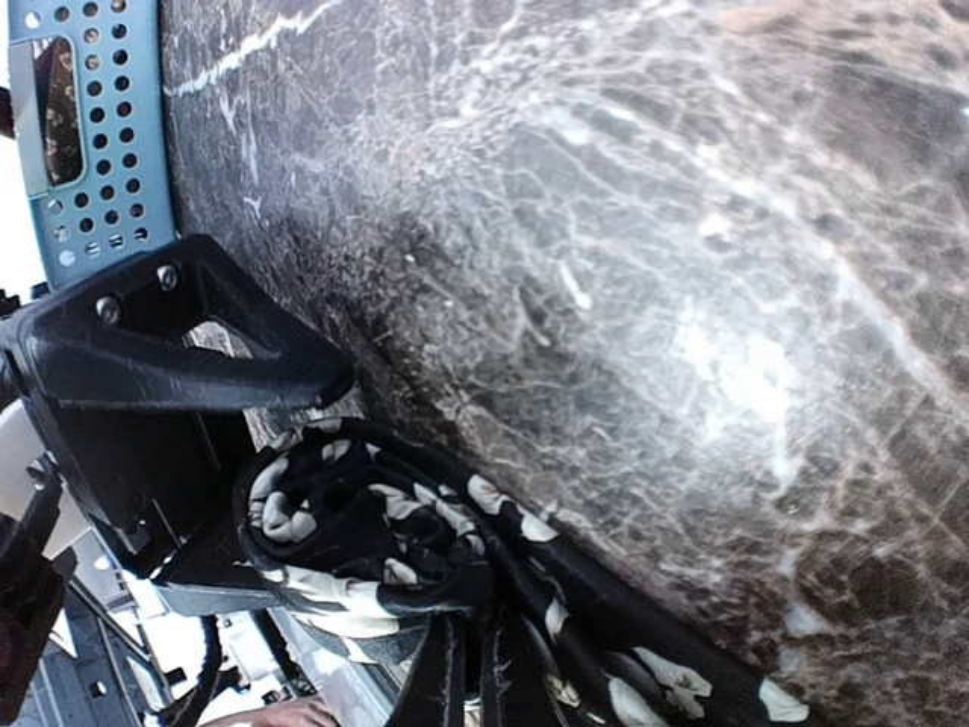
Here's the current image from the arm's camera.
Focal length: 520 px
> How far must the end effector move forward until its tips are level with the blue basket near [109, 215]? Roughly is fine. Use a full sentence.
In the gripper's forward direction, the gap from the tips to the blue basket near [109, 215] measures 0.19 meters.
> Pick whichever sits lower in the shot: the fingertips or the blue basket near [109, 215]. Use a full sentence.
In the shot, the fingertips appear lower than the blue basket near [109, 215].
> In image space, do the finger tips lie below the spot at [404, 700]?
No.
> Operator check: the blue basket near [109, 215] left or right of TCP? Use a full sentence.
For alignment with the blue basket near [109, 215], the direction of travel is left.
